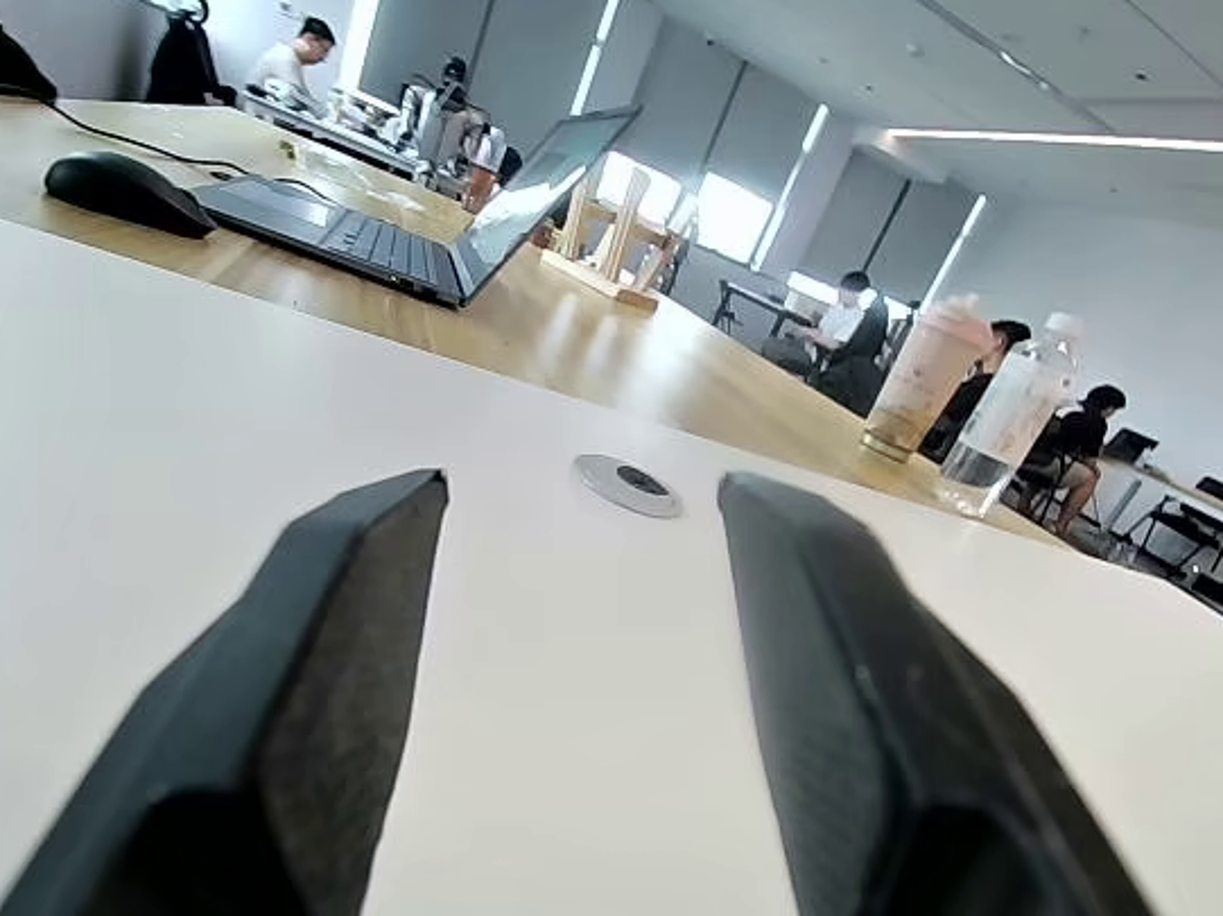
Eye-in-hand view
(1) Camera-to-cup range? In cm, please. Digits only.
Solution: 73.4
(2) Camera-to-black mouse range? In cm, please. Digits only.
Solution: 41.9
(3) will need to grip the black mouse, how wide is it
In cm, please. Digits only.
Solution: 3.8
